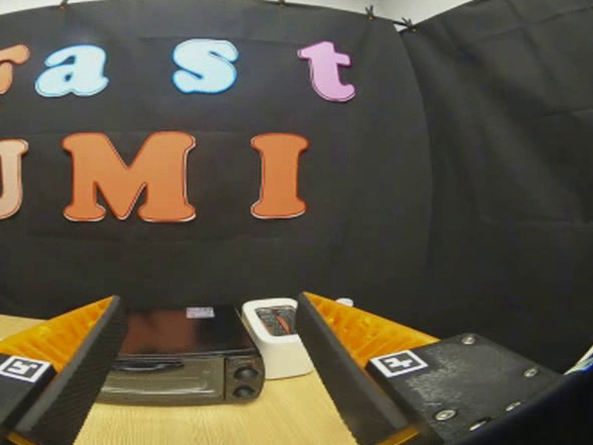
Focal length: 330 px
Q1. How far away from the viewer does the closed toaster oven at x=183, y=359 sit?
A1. around 0.442 m

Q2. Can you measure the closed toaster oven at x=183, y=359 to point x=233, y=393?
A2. around 0.123 m

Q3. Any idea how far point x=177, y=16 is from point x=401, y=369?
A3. around 1.114 m

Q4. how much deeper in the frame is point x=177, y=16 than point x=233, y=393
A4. around 0.305 m

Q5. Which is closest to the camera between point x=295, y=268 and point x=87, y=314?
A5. point x=87, y=314

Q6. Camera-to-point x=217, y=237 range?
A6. around 0.912 m

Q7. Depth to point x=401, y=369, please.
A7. around 0.088 m

